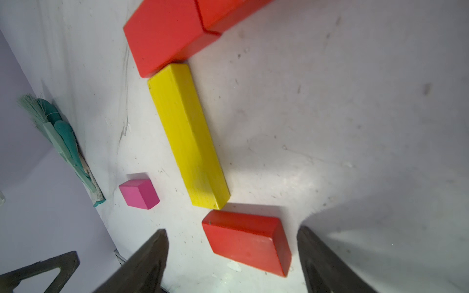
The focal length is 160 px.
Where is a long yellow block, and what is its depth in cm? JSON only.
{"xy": [171, 87], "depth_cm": 9.5}
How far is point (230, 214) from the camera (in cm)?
12.3
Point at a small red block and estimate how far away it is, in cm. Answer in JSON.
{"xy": [222, 13], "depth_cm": 6.6}
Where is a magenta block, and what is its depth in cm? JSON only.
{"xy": [137, 190], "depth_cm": 18.0}
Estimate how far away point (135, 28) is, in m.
0.096
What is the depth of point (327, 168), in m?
0.077
